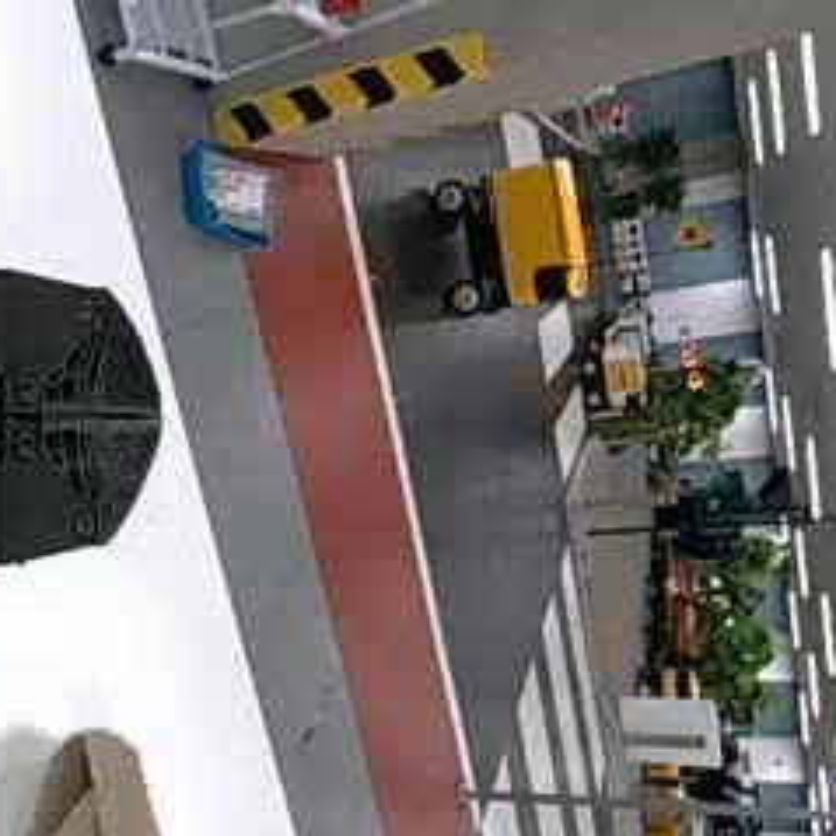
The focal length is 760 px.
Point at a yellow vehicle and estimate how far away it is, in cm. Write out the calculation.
Pixel: (519, 215)
Edge pixels: (498, 174), (521, 305)
Apparent span = sqrt((521 - 498)^2 + (305 - 174)^2) = 133 px
True span ≈ 69.1 cm
Depth = focal length * true span / apparent span = 760 * 69.1 / 133 = 394.9 cm
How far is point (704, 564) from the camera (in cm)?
1210.4
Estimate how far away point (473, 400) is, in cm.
445.8
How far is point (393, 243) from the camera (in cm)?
351.7
